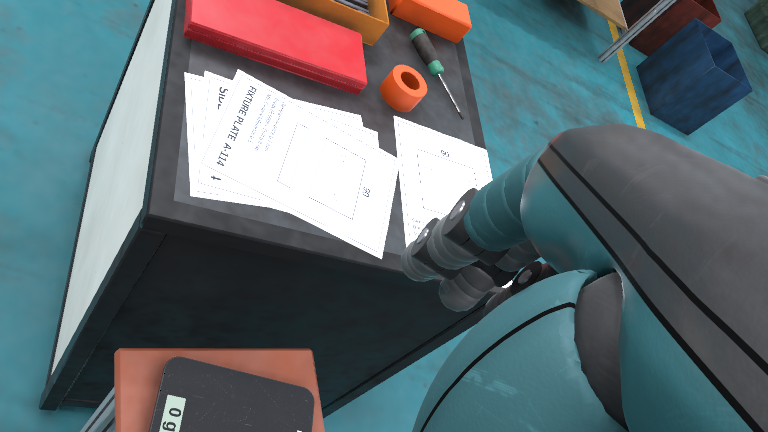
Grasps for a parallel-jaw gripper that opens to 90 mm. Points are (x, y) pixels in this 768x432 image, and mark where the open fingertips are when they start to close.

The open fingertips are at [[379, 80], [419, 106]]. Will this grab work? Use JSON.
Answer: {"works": true}

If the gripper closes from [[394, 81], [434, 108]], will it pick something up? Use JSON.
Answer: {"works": false, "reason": "finger_hits_object"}

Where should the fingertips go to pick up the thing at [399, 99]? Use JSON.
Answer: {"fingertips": [[381, 74], [419, 108]]}

